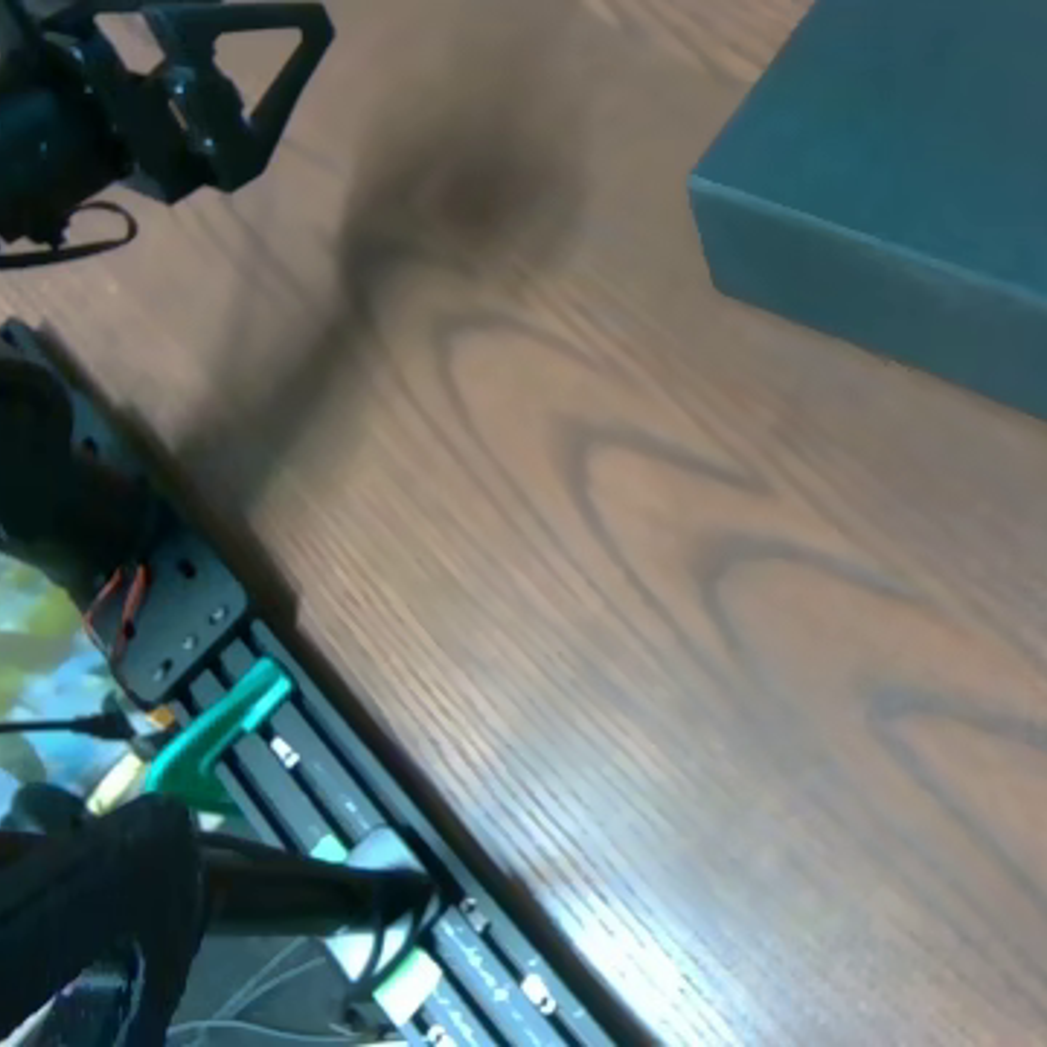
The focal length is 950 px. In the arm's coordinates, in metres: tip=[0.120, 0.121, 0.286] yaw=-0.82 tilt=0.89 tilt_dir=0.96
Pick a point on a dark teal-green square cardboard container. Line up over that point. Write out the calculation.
Dark teal-green square cardboard container: pixel (972, 173)
Spot straight below the gripper: (835, 930)
Offset right in the image ≈ 0.080 m
Offset up in the image ≈ 0.274 m
Image right, in the arm's axes = (cos(yaw), sin(yaw)) = (cos(-0.82), sin(-0.82)) = (0.682, -0.731)
Image up, in the arm's axes = (-sin(yaw), cos(yaw)) = (0.731, 0.682)
Move = offset right × image right + offset up × image up = 0.080 × (0.682, -0.731) + 0.274 × (0.731, 0.682) = (0.255, 0.128) m
New position = tip + move = (0.120, 0.121) + (0.255, 0.128) = (0.375, 0.249) m
Distance to move = √(0.255² + 0.128²) = 0.285 m
Lined up before the move (within 0.02 m)? 0.285 ≥ 0.02, so no
